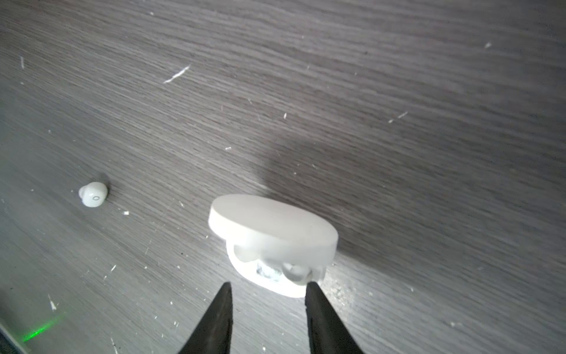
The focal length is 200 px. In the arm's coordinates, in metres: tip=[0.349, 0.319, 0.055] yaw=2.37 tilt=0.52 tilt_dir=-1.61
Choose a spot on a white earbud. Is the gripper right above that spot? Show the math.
White earbud: at (93, 193)
Spot straight below the gripper: (276, 278)
Error right in the picture ~ -0.161 m
Error up in the picture ~ 0.033 m
Picture right, in the arm's axes = (cos(yaw), sin(yaw)) = (cos(2.37), sin(2.37)) = (-0.717, 0.697)
Picture up, in the arm's axes = (-sin(yaw), cos(yaw)) = (-0.697, -0.717)
Move = error right * picture right + error up * picture up = -0.161 * (-0.717, 0.697) + 0.033 * (-0.697, -0.717) = (0.092, -0.136) m
Target = tip + move = (0.349, 0.319) + (0.092, -0.136) = (0.441, 0.183) m
Distance to move = sqrt(0.092**2 + (-0.136)**2) = 0.164 m
Lined up (within 0.02 m)? 0.164 >= 0.02, so no
